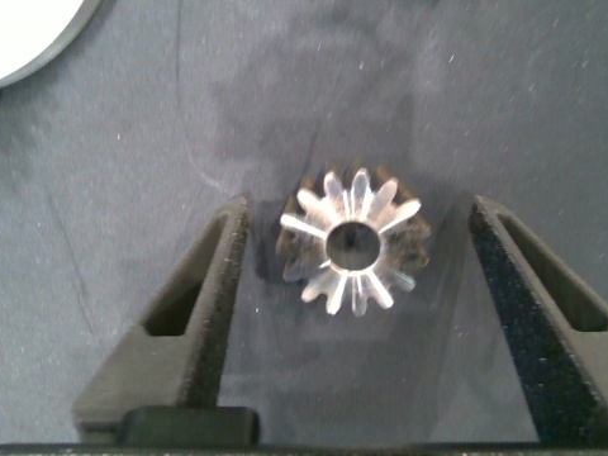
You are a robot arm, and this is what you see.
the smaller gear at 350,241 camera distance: 4.5 inches.
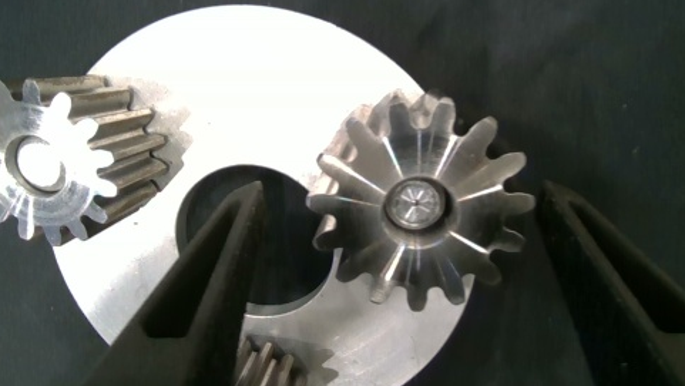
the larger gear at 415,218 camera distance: 4.2 inches.
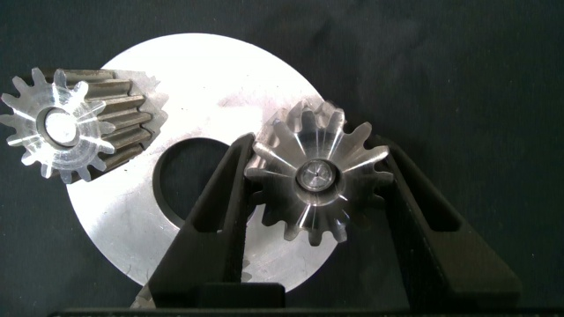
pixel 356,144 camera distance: 3.7 inches.
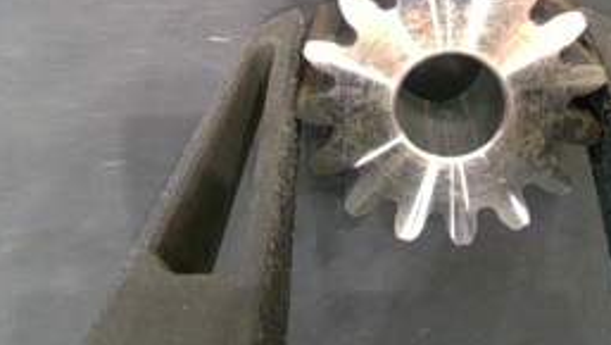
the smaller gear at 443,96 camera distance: 4.7 inches.
